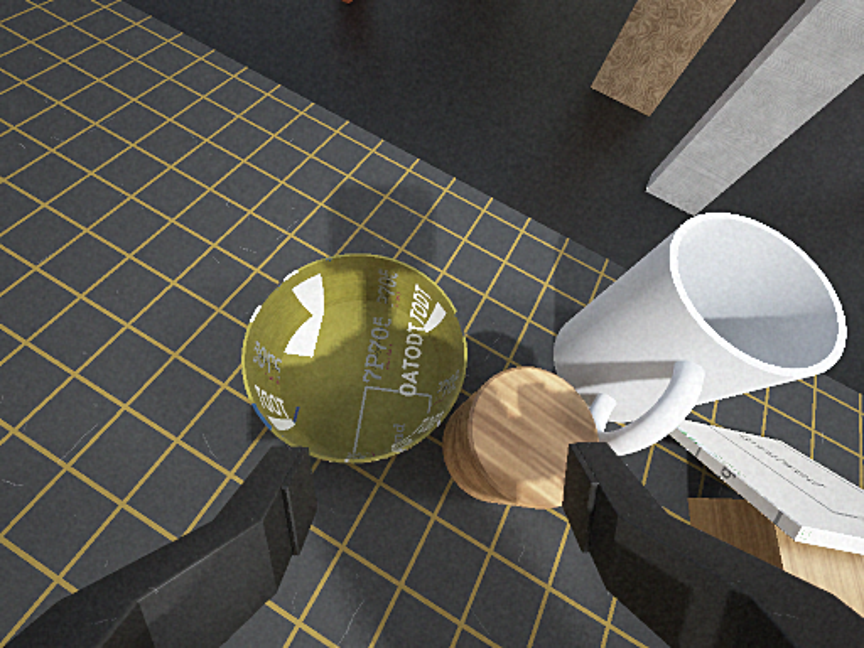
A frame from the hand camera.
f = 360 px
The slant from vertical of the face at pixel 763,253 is 0 deg.
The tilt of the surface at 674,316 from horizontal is 90 deg.
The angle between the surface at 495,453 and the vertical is 90 deg.
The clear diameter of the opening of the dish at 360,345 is 9.7cm.
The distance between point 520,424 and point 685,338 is 6.9cm.
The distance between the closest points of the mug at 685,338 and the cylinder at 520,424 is 0.6cm.
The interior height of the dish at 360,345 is 3.9cm.
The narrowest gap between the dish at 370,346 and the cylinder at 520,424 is 0.5cm.
